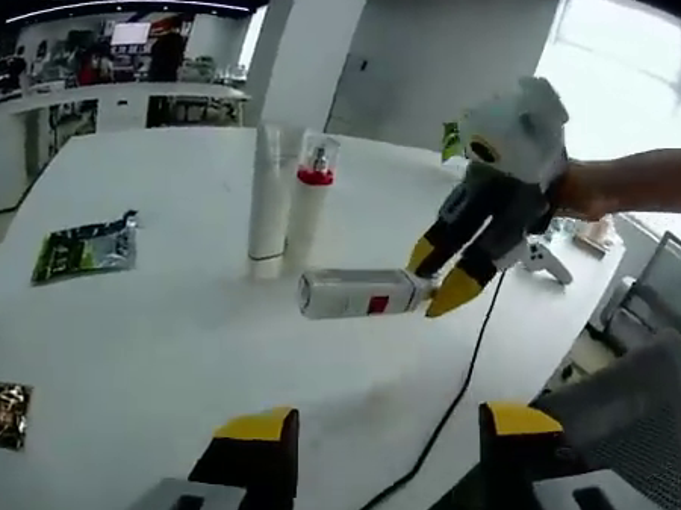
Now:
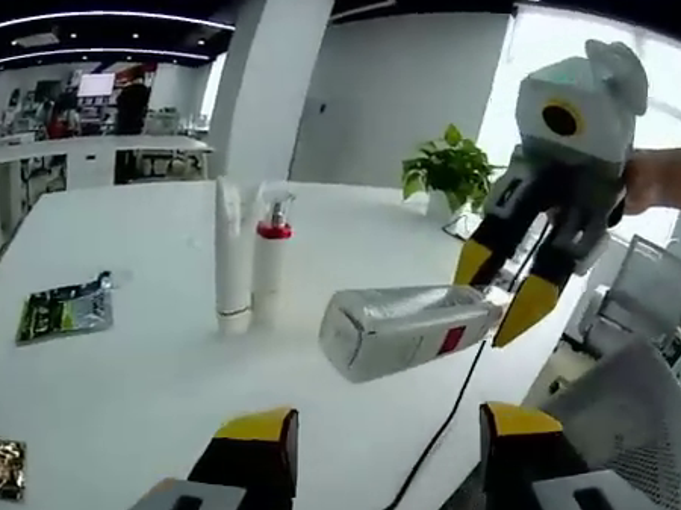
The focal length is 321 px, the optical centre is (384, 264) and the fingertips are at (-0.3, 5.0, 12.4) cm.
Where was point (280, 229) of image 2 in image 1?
[322, 175]
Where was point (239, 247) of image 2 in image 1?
[277, 192]
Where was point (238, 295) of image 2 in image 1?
[271, 241]
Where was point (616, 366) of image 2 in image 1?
[630, 368]
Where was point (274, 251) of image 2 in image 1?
[312, 200]
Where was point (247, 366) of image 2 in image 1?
[275, 312]
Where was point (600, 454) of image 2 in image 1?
[609, 448]
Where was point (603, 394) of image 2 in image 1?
[615, 391]
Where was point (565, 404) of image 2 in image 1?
[580, 396]
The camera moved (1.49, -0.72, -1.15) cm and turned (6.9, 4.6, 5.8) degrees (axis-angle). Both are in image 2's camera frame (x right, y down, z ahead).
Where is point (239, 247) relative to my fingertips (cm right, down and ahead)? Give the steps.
Match in image 1: (277, 192)
Lens distortion: small
Without the rotation = (277, 192) rotated by (-6.9, -4.6, -5.8) degrees = (245, 243)
Shift in x = 245 - 239 = 6 px, too small to triangulate
Depth ≈ 30.5 cm
Right of the camera ≈ -14.9 cm
Down from the camera ≈ -1.7 cm
From the fingertips = (right, down, depth) - fingertips = (-14.9, -1.7, 30.5) - (-0.3, 5.0, 12.4) = (-14.6, -6.7, 18.1) cm
Between the fingers? no
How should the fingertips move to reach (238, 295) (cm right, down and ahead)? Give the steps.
Match in image 1: (271, 241)
Lens distortion: small
Without the rotation = (271, 241) rotated by (-6.9, -4.6, -5.8) degrees = (241, 293)
Shift in x = 241 - 238 = 3 px, too small to triangulate
Depth ≈ 33.1 cm
Right of the camera ≈ -16.4 cm
Down from the camera ≈ 3.5 cm
From the fingertips = (right, down, depth) - fingertips = (-16.4, 3.5, 33.1) - (-0.3, 5.0, 12.4) = (-16.1, -1.5, 20.7) cm
Between the fingers? no
